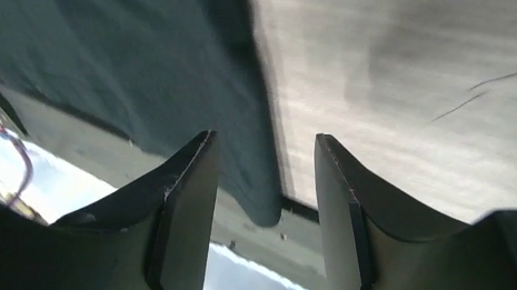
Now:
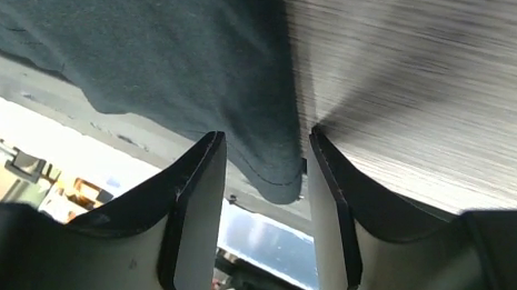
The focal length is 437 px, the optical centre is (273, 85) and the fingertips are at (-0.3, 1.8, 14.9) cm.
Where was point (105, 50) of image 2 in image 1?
[161, 107]
